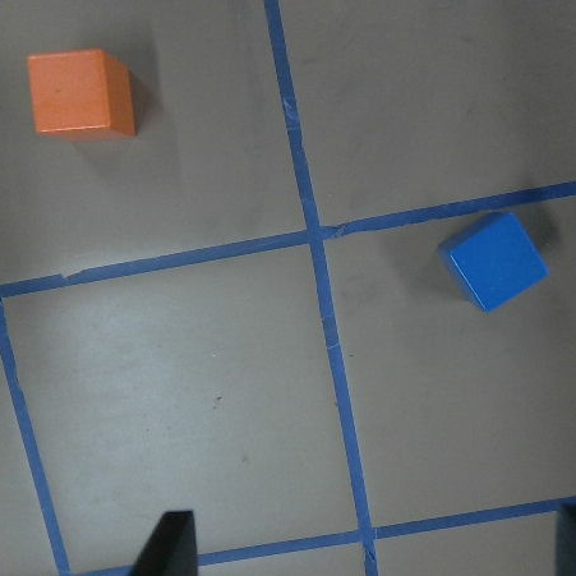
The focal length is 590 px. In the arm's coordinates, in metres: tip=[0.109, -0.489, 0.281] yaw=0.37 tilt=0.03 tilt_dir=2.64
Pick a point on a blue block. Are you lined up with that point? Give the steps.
Blue block: pixel (494, 261)
Going straight down, the gripper lands at: (352, 348)
Offset right in the image ≈ 0.093 m
Offset up in the image ≈ 0.065 m
Image right, in the arm's axes = (cos(yaw), sin(yaw)) = (cos(0.37), sin(0.37)) = (0.932, 0.362)
Image up, in the arm's axes = (-sin(yaw), cos(yaw)) = (-0.362, 0.932)
Move = offset right * image right + offset up * image up = 0.093 * (0.932, 0.362) + 0.065 * (-0.362, 0.932) = (0.063, 0.094) m
New position = tip + move = (0.109, -0.489) + (0.063, 0.094) = (0.172, -0.395) m
Distance to move = sqrt(0.063^2 + 0.094^2) = 0.113 m
Lined up (within 0.02 m)? 0.113 >= 0.02, so no
